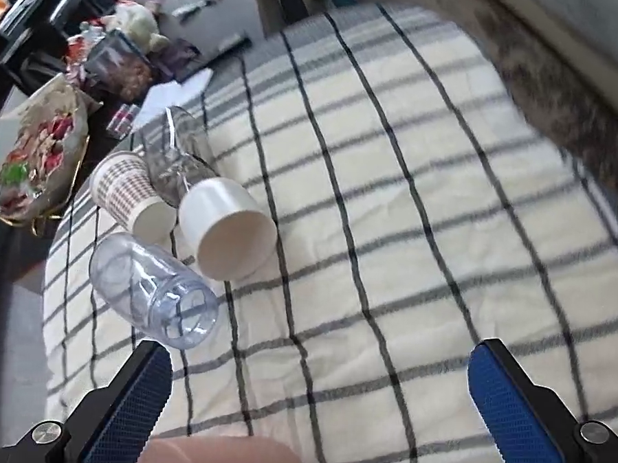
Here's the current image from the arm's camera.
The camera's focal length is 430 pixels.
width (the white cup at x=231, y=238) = 60 mm
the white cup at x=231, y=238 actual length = 84 mm
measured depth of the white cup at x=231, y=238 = 312 mm
